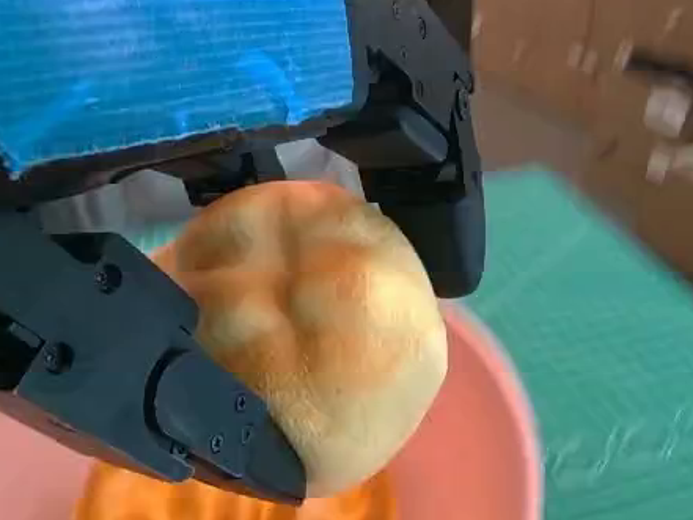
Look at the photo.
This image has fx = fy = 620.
How far off is pixel x=561, y=498 from whoever took this picture? Use a full sentence.
=> Along the camera's viewing axis, pixel x=561, y=498 is 25.2 cm out.
How far off is pixel x=652, y=349 from whoever took this picture? Use a full sentence.
=> Along the camera's viewing axis, pixel x=652, y=349 is 31.4 cm out.
How far off is pixel x=291, y=216 from whoever took this picture? Use a full sentence.
=> Along the camera's viewing axis, pixel x=291, y=216 is 12.2 cm out.
How far off is pixel x=544, y=289 from whoever took this picture? Use a full sentence.
=> Along the camera's viewing axis, pixel x=544, y=289 is 35.5 cm out.
How far off is pixel x=368, y=368 from whoever took this picture? Use a full sentence.
=> Along the camera's viewing axis, pixel x=368, y=368 is 11.9 cm out.
